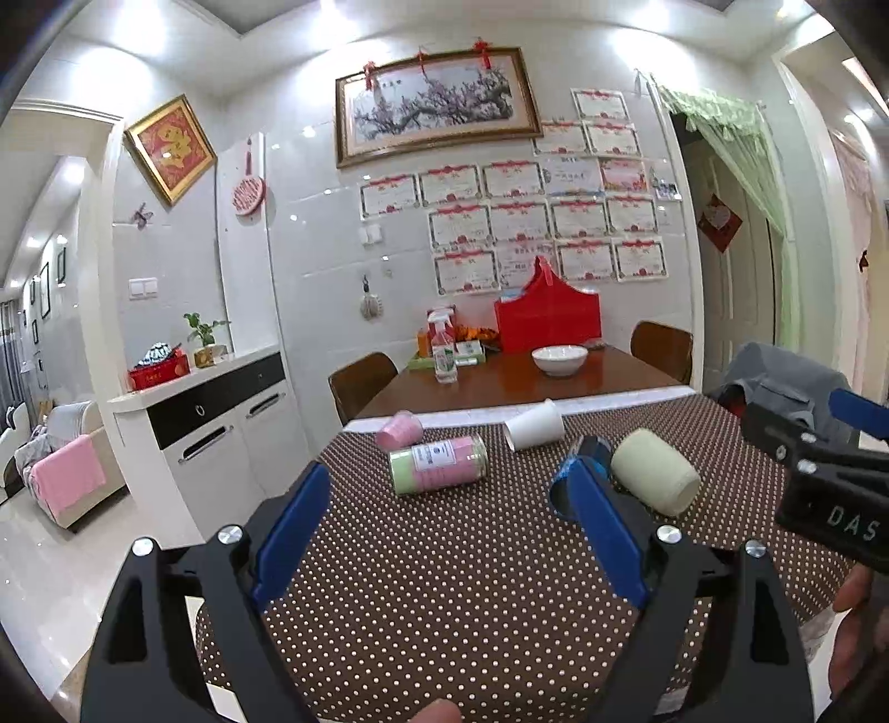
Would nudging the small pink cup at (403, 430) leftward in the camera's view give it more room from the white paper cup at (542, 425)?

Yes

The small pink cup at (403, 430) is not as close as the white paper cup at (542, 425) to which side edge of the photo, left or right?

Right

